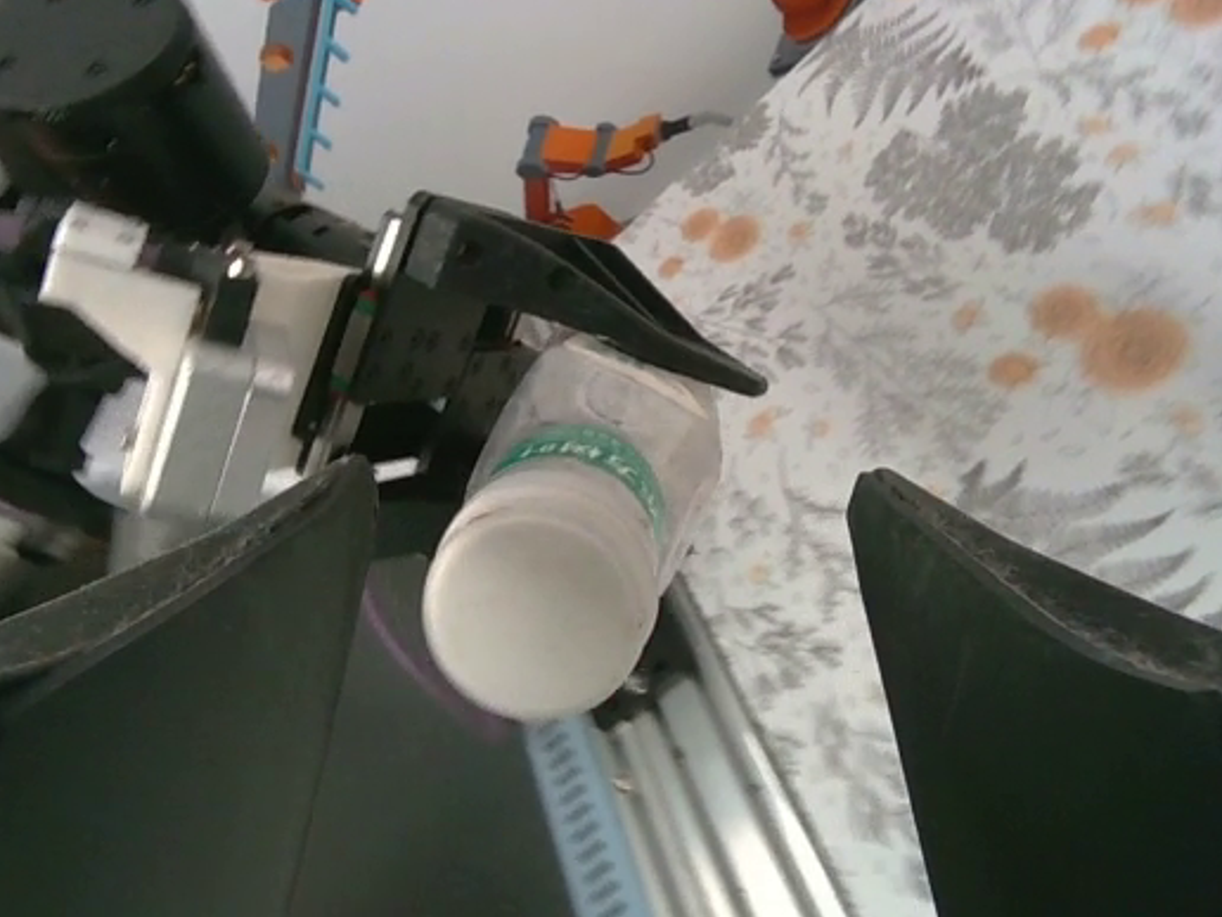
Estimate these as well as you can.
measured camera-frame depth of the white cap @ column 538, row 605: 16 cm.
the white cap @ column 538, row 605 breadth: 4 cm.
